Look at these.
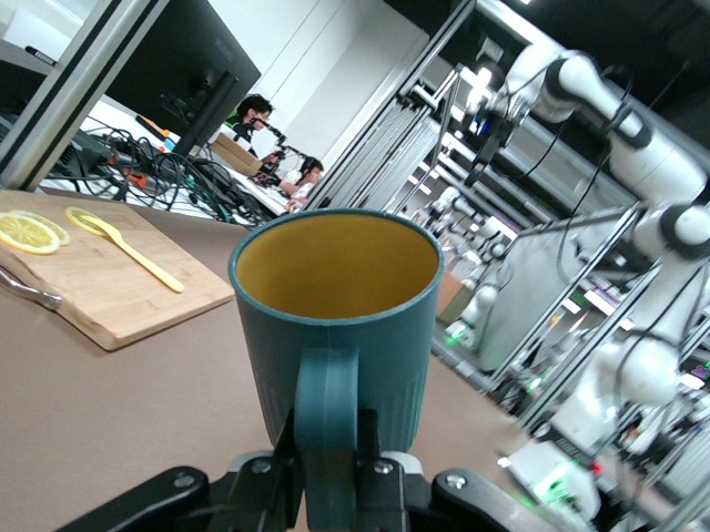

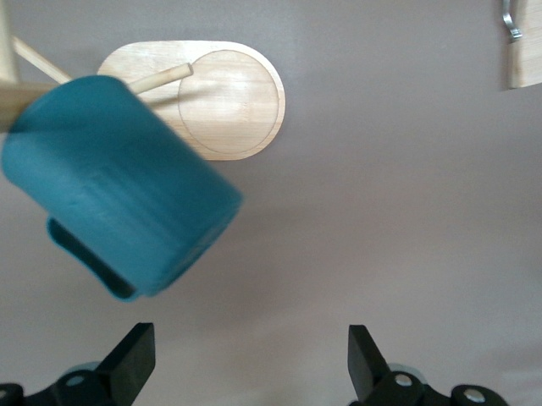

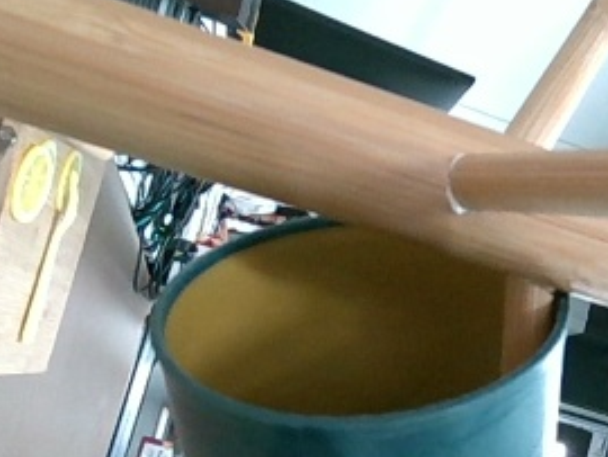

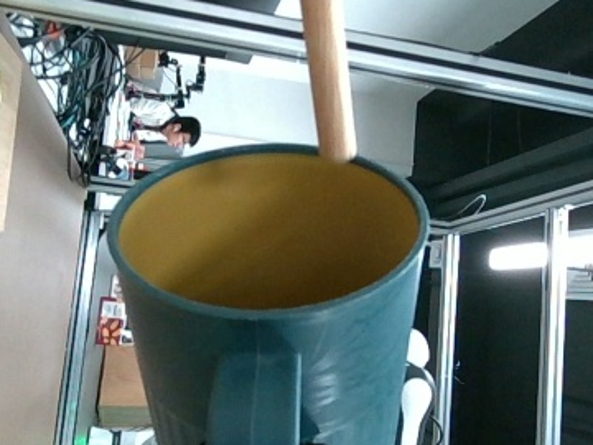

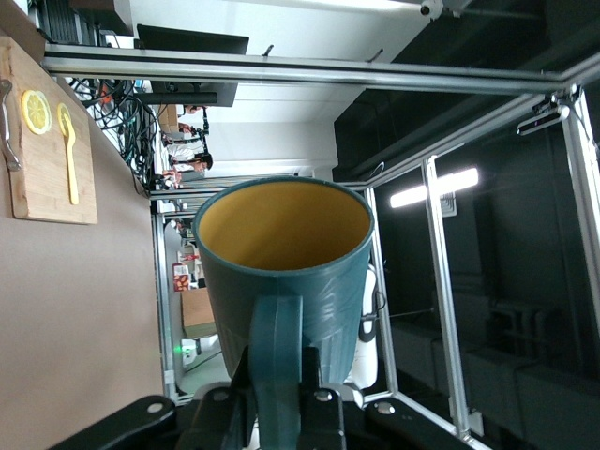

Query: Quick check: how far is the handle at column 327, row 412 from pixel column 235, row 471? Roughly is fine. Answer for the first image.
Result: I'd say 3 cm.
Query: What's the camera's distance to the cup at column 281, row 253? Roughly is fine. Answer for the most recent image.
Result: Roughly 19 cm from the viewpoint.
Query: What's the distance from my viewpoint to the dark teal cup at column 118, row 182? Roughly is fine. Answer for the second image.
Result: Roughly 15 cm.
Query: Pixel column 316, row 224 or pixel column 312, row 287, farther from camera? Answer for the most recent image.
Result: Probably pixel column 316, row 224.
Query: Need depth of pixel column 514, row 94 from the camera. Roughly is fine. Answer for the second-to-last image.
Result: Pixel column 514, row 94 sits about 83 cm away.
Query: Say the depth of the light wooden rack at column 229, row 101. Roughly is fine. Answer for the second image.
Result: The camera is 39 cm from the light wooden rack at column 229, row 101.
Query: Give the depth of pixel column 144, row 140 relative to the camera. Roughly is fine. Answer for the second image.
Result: Roughly 16 cm.
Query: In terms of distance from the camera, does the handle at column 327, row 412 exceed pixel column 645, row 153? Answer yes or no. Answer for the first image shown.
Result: No
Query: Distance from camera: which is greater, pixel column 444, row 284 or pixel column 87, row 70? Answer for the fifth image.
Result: Pixel column 444, row 284 is deeper.
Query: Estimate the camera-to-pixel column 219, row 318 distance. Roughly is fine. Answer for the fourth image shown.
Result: Around 13 cm.
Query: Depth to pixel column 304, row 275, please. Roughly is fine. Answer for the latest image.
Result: 12 cm.
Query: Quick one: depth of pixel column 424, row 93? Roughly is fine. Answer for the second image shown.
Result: Estimated at 44 cm.
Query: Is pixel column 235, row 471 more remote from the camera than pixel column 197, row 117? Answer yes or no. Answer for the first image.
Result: No
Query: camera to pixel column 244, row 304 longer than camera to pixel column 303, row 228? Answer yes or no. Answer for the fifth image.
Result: No
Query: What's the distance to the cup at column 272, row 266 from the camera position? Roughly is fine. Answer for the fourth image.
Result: Estimated at 19 cm.
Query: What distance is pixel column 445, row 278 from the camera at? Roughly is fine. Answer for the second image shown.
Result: Pixel column 445, row 278 sits about 55 cm away.
